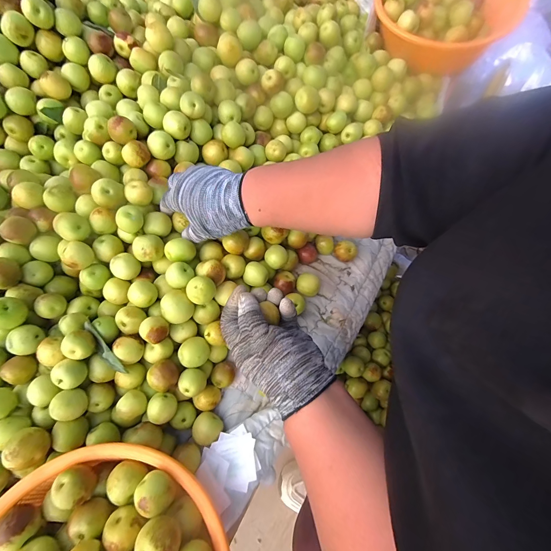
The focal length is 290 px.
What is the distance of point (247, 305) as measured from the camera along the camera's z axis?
31.7 cm

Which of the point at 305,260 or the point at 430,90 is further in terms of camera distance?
the point at 430,90

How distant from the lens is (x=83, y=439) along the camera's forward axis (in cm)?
35.2

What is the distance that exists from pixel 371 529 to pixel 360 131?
1.765 ft

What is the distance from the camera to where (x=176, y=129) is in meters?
0.426

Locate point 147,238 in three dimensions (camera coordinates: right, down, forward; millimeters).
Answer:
(-168, -48, 386)

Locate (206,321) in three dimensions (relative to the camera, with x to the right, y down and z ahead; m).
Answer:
(-0.093, 0.062, 0.397)

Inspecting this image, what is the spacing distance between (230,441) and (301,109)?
52.1cm

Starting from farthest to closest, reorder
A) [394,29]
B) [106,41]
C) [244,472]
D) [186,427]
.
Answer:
[394,29] > [106,41] > [186,427] > [244,472]

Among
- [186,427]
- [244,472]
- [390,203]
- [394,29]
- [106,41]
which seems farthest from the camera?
[394,29]

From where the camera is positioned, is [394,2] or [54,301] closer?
[54,301]

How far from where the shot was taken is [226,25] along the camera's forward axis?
20.08 inches

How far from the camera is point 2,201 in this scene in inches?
16.58

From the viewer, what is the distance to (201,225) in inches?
14.44

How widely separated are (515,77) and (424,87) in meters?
0.447

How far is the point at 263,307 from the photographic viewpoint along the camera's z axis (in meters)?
0.335

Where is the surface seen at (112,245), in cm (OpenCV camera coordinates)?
(-22.0, -4.0, 39.7)

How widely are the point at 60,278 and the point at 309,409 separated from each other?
0.384 m

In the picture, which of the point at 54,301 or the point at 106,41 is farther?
the point at 106,41

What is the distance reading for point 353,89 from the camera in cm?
55.6

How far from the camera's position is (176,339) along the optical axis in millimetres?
393

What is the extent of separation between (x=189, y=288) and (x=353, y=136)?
388mm

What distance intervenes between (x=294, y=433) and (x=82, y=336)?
10.64 inches
